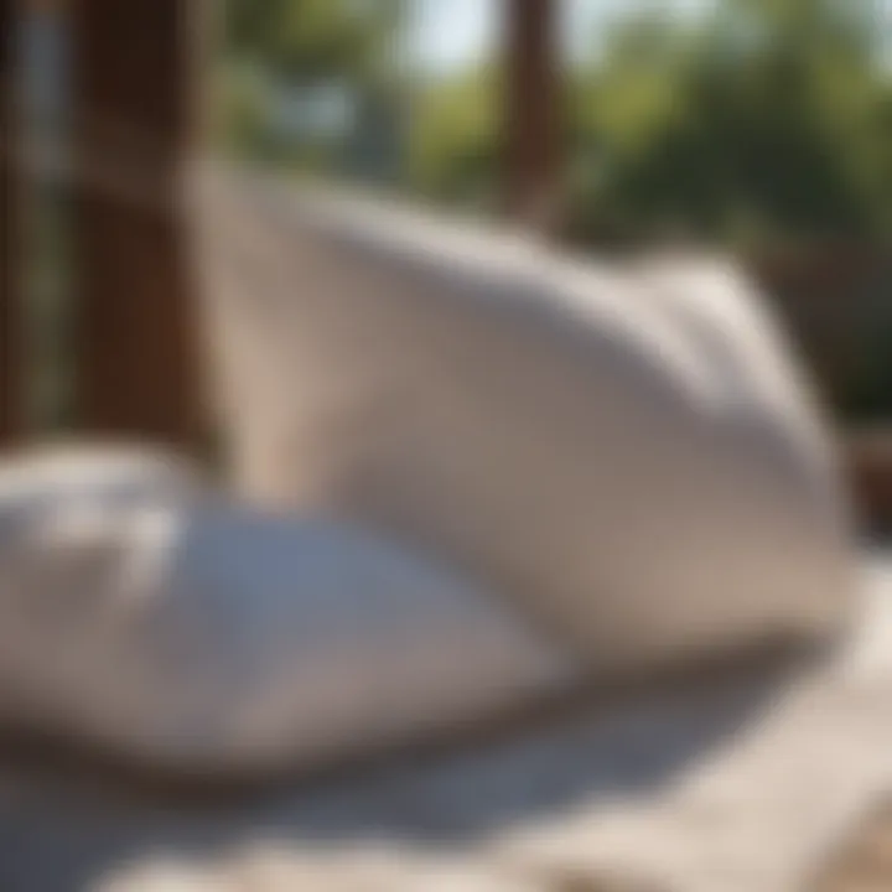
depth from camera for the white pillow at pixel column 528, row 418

Approximately 90.3 inches

